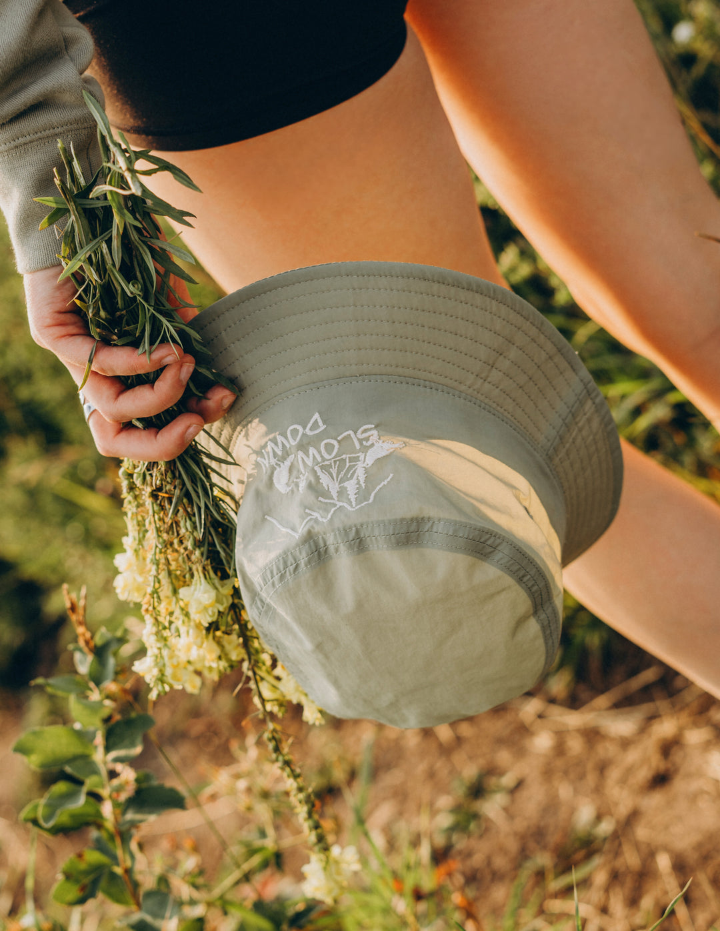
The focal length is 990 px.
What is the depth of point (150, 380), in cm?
52.0
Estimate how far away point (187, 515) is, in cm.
56.5
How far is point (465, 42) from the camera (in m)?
0.610
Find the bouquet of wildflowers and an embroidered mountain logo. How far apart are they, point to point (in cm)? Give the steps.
Bouquet of wildflowers: pixel (183, 485), depth ≈ 55.3 cm
Embroidered mountain logo: pixel (325, 470), depth ≈ 50.6 cm
Difference across the image ≈ 8.2 cm
Depth difference = 55.3 - 50.6 = 4.7 cm
Straight-line distance = sqrt(difference across the image^2 + depth difference^2) = sqrt(8.2^2 + 4.7^2) = 9.5 cm
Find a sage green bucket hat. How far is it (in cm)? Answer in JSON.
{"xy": [406, 481], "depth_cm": 49.2}
